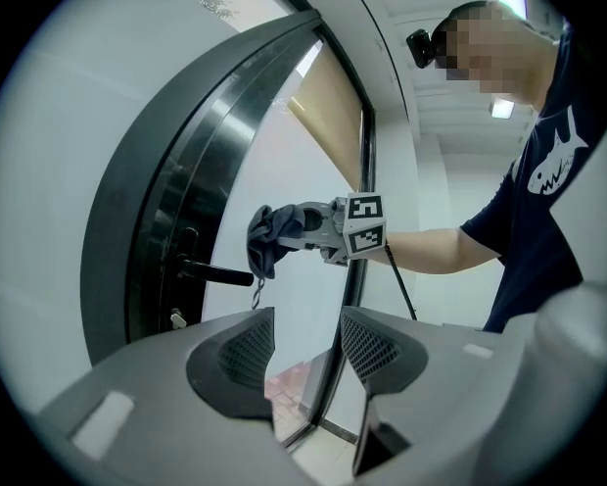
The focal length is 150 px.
How far away does the slim black lever handle at pixel column 215, row 274 sit from the point where this was shot in centimetres?
About 20.0 centimetres from the camera.
How far away does the spot at pixel column 189, row 159 sit from the point where this was shot in centimetres?
About 16.9 centimetres from the camera.
How far away does the spot at pixel column 345, row 299 sit from the point where this was shot in centimetres?
About 75.3 centimetres from the camera.
How far away does the spot at pixel column 338, row 281 sit from the point where this was shot in centimetres?
About 67.2 centimetres from the camera.
How far away does the spot at pixel column 337, row 121 sit from the point where this was shot in centimetres?
About 54.6 centimetres from the camera.
How far away does the spot at pixel column 361, row 134 sit from the point where this was shot in centimetres?
About 86.2 centimetres from the camera.
how far away is the spot at pixel column 210, row 170 from the camera in this shot
In centimetres, please.
Around 22.3 centimetres.
